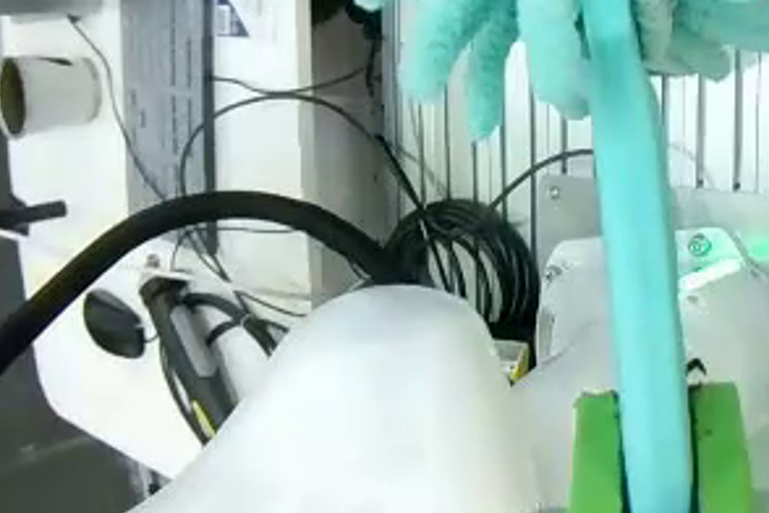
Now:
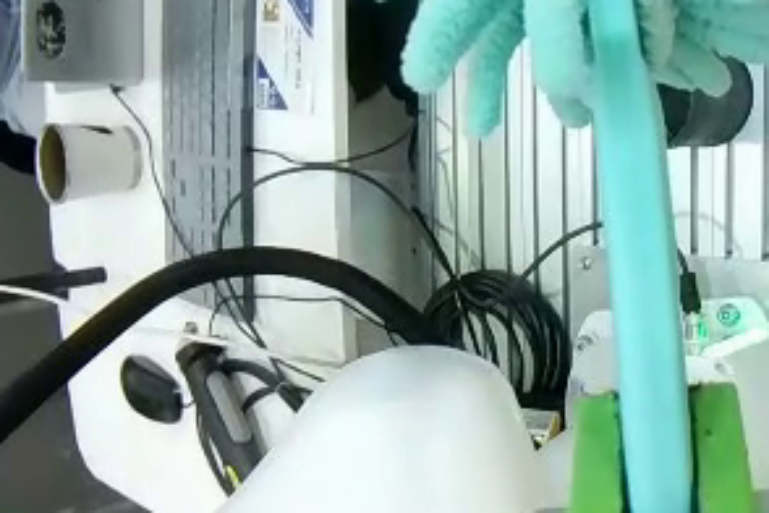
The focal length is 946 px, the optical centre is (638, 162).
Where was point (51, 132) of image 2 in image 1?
[8, 65]
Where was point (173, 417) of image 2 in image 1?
[136, 352]
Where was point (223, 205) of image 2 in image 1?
[185, 136]
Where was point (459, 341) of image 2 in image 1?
[425, 272]
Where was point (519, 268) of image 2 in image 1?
[486, 198]
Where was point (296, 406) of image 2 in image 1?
[267, 346]
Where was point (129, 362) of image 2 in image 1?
[91, 298]
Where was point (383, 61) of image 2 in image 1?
out of view
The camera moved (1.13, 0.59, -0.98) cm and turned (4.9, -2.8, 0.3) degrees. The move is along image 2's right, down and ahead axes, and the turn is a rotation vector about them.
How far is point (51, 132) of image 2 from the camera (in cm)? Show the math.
Same point in image 1: (8, 65)
Lens distortion: too large to triangulate
Depth ≈ 87.1 cm
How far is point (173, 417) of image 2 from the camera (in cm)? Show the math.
Same point in image 1: (136, 352)
Lens distortion: too large to triangulate
Depth ≈ 92.8 cm
